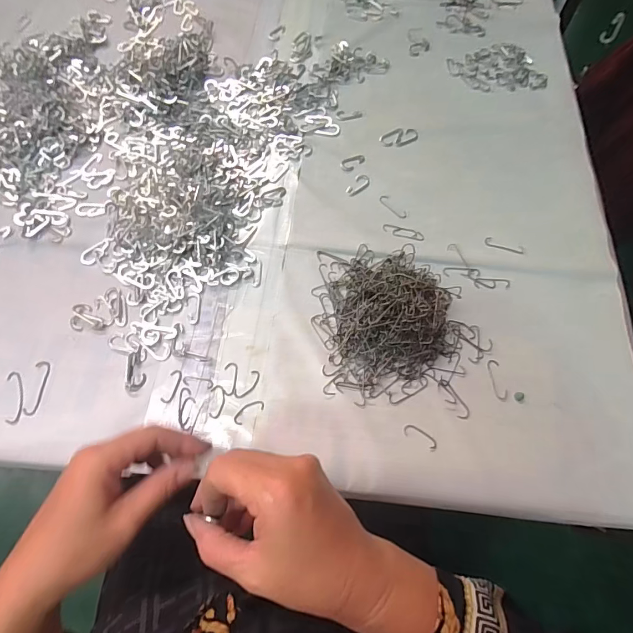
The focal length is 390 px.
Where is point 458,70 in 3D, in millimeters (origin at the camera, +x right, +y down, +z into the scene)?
(218, -377, 604)

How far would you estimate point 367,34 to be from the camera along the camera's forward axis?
62.6cm

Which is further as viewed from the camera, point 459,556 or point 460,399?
point 459,556

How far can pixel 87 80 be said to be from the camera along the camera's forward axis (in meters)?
0.564

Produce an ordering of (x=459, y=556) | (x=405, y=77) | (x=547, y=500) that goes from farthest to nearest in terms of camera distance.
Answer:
(x=459, y=556) → (x=405, y=77) → (x=547, y=500)

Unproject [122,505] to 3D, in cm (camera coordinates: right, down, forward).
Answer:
(-12.2, 11.9, 24.8)

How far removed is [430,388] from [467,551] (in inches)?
36.58

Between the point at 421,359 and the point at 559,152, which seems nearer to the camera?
the point at 421,359

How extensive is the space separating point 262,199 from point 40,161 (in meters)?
0.290

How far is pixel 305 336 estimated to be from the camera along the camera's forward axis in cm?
42.6

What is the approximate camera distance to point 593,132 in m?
0.678

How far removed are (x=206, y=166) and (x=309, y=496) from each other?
426 mm

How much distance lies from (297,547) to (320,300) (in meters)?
0.275

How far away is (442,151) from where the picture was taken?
0.538 meters

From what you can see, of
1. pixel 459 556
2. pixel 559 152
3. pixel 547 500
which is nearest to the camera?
pixel 547 500

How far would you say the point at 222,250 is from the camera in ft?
1.498

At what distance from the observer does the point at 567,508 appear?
0.367 m

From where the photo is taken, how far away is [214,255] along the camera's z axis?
17.81 inches

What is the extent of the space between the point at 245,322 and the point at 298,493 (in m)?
0.250

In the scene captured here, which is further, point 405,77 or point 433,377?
point 405,77

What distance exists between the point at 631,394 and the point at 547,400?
91 millimetres

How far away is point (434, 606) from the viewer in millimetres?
224

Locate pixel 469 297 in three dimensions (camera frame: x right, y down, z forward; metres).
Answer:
(0.175, -0.022, 0.451)
